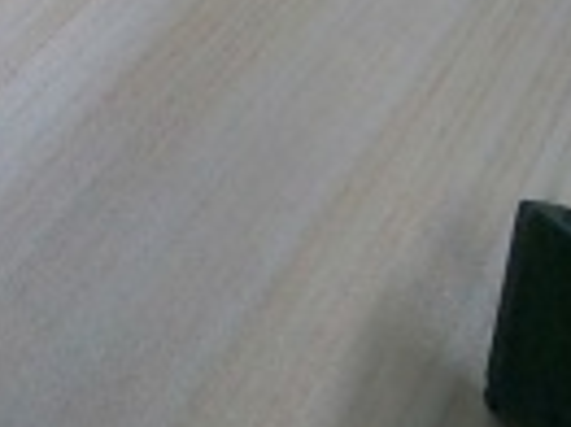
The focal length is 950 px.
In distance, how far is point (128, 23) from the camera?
4.95 inches

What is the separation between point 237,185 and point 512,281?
3.5 centimetres

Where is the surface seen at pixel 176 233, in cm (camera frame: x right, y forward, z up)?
(-1.3, 11.3, -0.2)

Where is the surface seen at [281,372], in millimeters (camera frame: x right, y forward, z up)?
(-1, 108, -18)

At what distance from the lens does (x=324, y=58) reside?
129mm

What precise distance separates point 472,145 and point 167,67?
0.039m

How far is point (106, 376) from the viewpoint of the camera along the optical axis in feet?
0.338

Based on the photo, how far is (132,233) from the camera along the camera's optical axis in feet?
0.367

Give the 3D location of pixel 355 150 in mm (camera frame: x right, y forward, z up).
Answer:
(8, 124, 8)

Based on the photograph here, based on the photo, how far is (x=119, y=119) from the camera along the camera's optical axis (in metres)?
0.119

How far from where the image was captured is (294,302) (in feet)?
0.369

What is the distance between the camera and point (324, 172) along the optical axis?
0.398 feet

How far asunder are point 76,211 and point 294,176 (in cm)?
2.7

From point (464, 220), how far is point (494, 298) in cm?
1.0

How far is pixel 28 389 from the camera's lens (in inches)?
3.95

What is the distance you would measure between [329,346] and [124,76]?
0.140 ft

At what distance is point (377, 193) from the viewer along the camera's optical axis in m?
0.121
